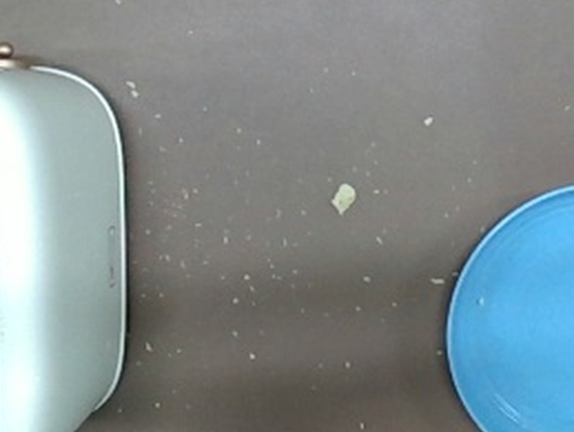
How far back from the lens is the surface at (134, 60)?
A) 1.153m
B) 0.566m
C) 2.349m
B)
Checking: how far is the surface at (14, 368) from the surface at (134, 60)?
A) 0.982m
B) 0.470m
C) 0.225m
C)
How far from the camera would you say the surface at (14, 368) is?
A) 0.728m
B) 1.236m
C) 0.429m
C)
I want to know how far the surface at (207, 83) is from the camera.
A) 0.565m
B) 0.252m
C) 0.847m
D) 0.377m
A)
